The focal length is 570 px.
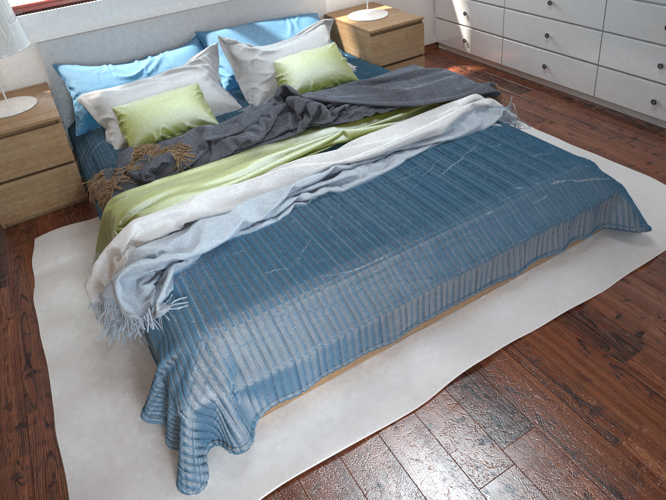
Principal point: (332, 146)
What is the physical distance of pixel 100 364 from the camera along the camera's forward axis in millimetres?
2024

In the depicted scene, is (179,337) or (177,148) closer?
(179,337)

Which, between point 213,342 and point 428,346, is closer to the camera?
point 213,342

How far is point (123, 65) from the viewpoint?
3.32 meters

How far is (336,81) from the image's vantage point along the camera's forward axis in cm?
332

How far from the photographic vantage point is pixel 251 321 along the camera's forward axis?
178cm

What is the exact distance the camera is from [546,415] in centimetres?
173

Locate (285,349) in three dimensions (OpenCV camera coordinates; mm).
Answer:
(-148, 627, 1754)

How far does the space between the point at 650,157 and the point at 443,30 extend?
2.04 m

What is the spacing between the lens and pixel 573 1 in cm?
342

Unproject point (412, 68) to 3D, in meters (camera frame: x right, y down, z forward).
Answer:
(0.46, -0.45, 3.27)

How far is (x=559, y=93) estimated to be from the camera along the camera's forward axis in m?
3.73

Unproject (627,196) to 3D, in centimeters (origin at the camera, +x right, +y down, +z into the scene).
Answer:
(123, 21, 236)

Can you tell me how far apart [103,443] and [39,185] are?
5.17ft

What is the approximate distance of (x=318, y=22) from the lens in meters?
3.68

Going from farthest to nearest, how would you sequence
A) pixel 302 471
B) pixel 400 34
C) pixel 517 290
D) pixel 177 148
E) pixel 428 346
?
pixel 400 34
pixel 177 148
pixel 517 290
pixel 428 346
pixel 302 471

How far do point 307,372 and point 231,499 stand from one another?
1.29 ft

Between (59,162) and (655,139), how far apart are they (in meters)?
3.17

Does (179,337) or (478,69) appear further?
(478,69)

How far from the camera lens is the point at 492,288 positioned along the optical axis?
7.13 feet

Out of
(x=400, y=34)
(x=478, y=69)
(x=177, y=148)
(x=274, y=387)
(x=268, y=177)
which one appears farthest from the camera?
(x=478, y=69)

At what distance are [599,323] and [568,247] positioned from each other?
393mm

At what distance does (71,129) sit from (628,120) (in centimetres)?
330
